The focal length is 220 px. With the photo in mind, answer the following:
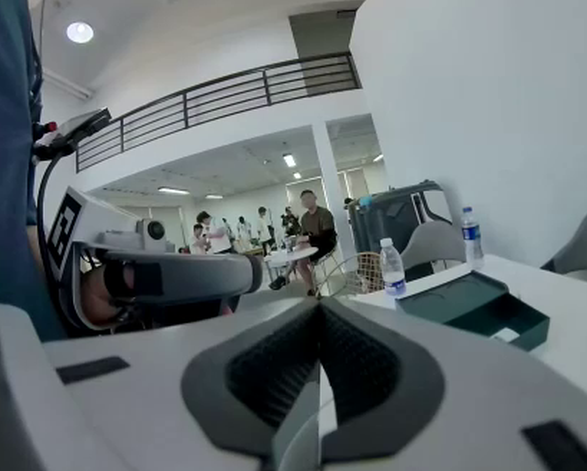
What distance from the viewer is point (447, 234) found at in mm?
1375

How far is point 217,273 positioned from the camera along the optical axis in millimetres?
133

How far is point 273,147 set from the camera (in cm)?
357.0

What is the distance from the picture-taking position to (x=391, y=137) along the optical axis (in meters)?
2.42

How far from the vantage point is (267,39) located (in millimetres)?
2892

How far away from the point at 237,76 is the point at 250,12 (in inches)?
58.54

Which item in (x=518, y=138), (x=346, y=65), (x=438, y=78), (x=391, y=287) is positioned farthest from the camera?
(x=346, y=65)

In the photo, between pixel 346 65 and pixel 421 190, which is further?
pixel 346 65

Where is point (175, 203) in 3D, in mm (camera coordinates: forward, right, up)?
(5907, -3403, 825)

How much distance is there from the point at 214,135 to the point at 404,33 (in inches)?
116.48

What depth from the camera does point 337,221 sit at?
10.300 feet

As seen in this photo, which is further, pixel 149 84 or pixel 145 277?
pixel 149 84

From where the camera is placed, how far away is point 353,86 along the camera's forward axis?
2935 millimetres

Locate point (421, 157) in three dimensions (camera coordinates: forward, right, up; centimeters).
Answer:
(189.4, 131.6, 77.1)

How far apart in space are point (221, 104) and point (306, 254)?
2.86 m

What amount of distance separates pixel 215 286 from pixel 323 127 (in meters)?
3.28

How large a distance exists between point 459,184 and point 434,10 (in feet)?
4.68

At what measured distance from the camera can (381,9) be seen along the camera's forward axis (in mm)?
1442

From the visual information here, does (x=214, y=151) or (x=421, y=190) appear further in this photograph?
(x=214, y=151)

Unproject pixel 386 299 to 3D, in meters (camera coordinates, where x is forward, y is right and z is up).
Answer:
(0.709, 0.313, -0.228)

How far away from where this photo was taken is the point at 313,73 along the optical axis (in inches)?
116.25

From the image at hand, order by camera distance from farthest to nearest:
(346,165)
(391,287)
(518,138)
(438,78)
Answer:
(346,165) > (438,78) > (518,138) > (391,287)

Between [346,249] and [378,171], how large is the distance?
3.36m
